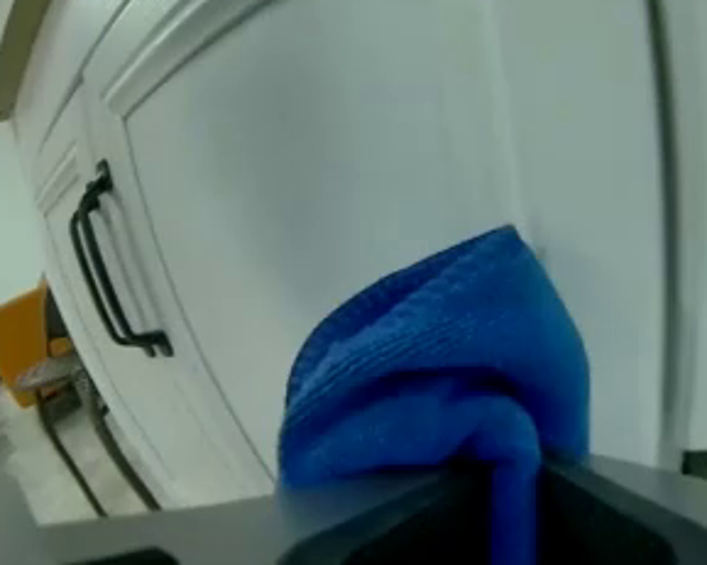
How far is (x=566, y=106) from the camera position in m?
0.067

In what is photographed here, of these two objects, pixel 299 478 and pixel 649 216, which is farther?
pixel 299 478

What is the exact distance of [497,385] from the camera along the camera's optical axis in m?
0.088

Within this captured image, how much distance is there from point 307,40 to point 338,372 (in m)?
0.095

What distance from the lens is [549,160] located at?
0.074 m

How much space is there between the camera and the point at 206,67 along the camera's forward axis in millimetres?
138

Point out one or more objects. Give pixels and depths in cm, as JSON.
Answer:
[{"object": "panelled door", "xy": [324, 69], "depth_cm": 10.5}, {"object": "bunched cloth", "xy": [446, 360], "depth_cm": 8.7}]

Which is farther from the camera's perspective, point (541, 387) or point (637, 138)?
point (541, 387)

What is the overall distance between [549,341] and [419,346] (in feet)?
0.107

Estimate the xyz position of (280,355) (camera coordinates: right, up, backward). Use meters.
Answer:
(-0.034, -0.033, -0.180)

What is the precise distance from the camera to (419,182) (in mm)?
100

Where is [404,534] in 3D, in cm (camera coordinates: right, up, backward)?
(0.6, -5.0, -6.7)

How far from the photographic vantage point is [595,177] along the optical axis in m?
0.068

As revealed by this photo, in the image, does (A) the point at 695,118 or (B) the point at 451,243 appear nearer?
(A) the point at 695,118

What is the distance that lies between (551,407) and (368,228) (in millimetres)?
75

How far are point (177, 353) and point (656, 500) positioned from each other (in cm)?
26.6

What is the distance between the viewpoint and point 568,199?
75 mm

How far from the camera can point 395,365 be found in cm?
9.0
